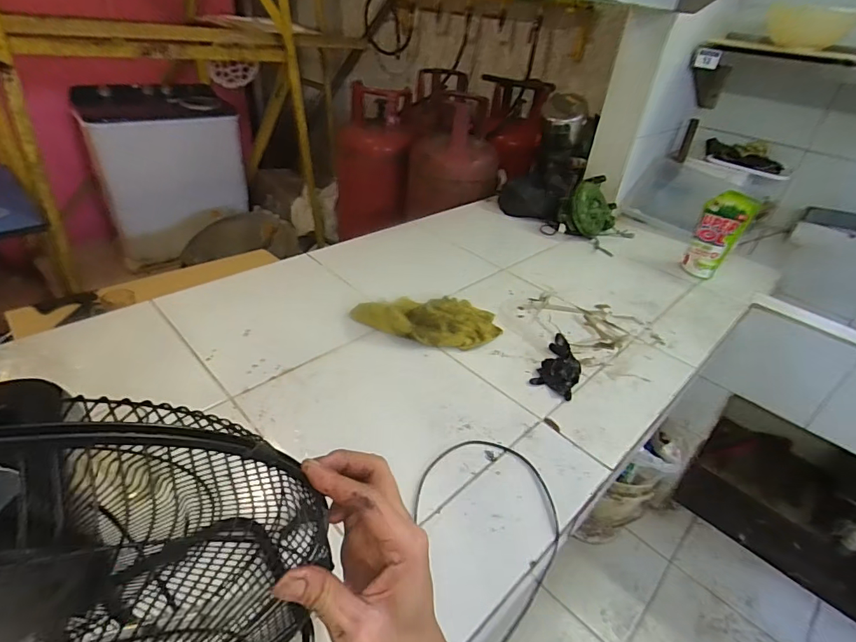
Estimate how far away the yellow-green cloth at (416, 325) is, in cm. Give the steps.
Endpoints: (349, 316), (502, 329)
True span: about 34.8 cm
Span in the image = sqrt((502 - 349)^2 + (329 - 316)^2) = 154 px
Focal length: about 450 px
Distance = focal length * true span / span in the image = 450 * 34.8 / 154 = 101.7 cm
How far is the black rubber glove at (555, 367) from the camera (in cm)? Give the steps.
Endpoints: (561, 333), (535, 386)
True span: about 12.4 cm
Span in the image = sqrt((561 - 535)^2 + (386 - 333)^2) = 59 px
Distance = focal length * true span / span in the image = 450 * 12.4 / 59 = 94.6 cm
